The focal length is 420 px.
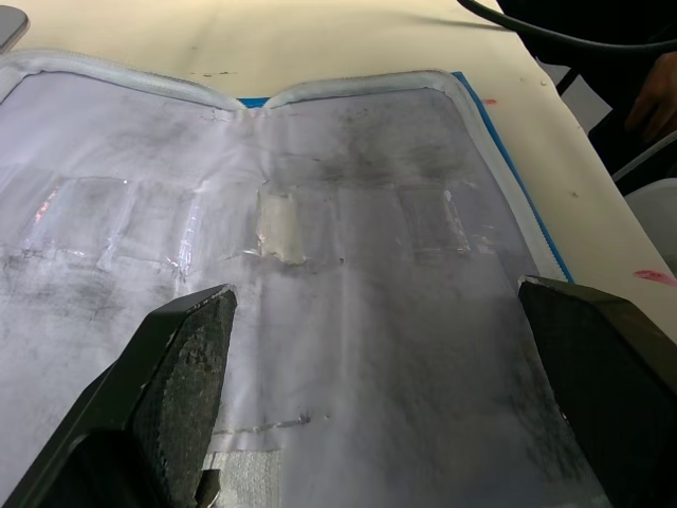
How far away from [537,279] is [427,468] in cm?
4.6

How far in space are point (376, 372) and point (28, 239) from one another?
0.096 meters

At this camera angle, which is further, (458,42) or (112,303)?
(458,42)

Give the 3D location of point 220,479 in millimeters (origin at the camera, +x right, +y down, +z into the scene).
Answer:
(-23, 44, 80)

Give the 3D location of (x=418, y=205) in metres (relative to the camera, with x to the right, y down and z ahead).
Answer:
(0.023, -0.014, 0.125)

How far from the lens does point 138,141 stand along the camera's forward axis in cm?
14.2

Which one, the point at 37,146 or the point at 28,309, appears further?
the point at 37,146

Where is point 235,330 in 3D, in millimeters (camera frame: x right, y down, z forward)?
(-25, 19, 101)

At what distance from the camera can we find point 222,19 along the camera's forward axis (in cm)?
24.5

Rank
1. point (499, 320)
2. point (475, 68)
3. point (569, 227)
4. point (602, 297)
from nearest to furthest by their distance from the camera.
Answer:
point (602, 297)
point (499, 320)
point (569, 227)
point (475, 68)

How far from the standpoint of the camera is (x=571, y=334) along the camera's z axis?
7.8 centimetres

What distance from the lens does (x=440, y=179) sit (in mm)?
131

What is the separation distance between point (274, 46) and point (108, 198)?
0.148 metres

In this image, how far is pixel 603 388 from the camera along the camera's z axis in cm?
6.9

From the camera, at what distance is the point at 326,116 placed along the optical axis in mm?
159

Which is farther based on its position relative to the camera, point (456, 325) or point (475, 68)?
point (475, 68)

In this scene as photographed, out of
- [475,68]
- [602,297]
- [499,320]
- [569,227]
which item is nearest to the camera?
[602,297]

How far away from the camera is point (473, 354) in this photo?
9.2cm

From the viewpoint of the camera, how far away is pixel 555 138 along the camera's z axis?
0.506ft

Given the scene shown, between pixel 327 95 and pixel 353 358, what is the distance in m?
0.117

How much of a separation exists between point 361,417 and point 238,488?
1.06 inches

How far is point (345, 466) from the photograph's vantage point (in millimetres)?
79

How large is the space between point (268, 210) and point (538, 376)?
0.080 metres
